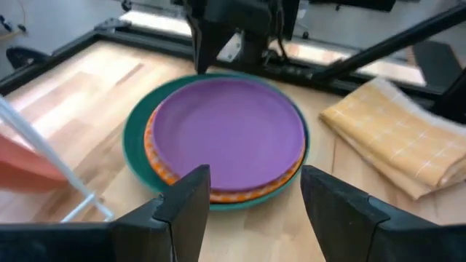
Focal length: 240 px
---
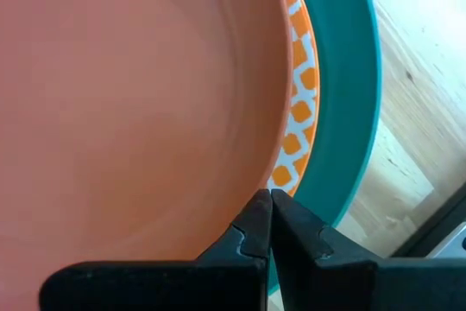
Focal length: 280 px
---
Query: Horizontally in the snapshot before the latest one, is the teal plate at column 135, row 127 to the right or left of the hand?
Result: Left
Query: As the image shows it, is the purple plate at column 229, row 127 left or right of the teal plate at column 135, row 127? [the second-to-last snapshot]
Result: Right
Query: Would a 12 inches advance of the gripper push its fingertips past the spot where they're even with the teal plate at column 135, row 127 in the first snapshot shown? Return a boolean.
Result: True
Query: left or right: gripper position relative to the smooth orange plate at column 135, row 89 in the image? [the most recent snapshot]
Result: Right
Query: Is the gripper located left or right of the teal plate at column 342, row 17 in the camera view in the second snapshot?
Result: Left
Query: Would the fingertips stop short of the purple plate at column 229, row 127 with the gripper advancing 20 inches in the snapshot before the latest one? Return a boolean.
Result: False
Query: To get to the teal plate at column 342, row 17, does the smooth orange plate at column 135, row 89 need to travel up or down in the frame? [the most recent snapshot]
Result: Up
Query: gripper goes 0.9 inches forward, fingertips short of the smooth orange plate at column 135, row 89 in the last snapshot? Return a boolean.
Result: True
